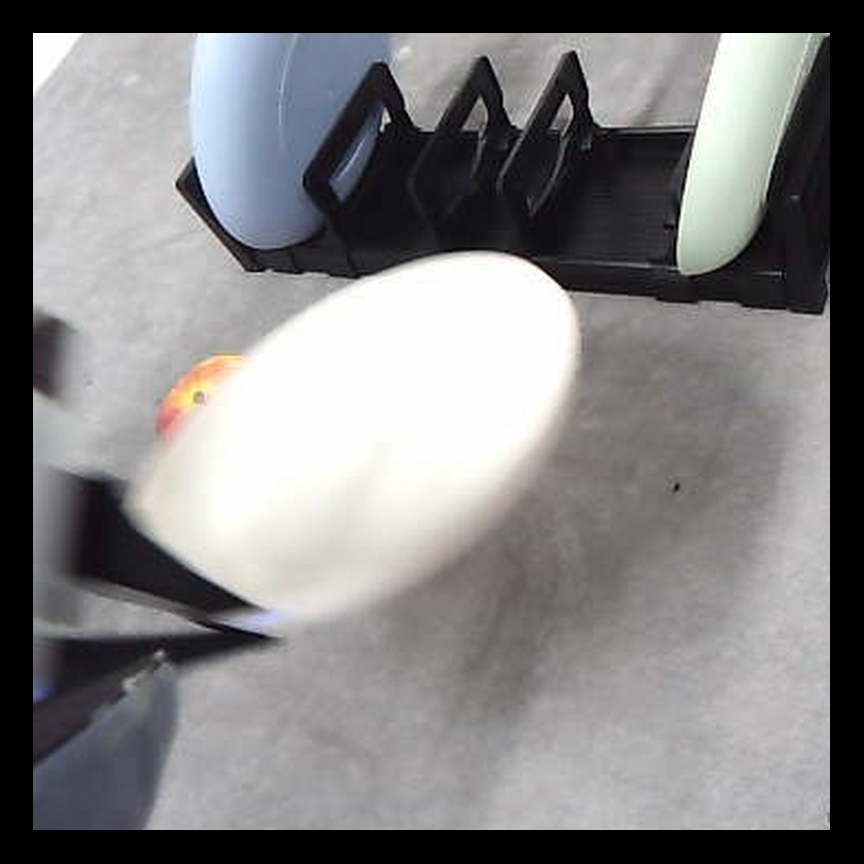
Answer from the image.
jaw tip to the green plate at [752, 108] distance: 30.7 cm
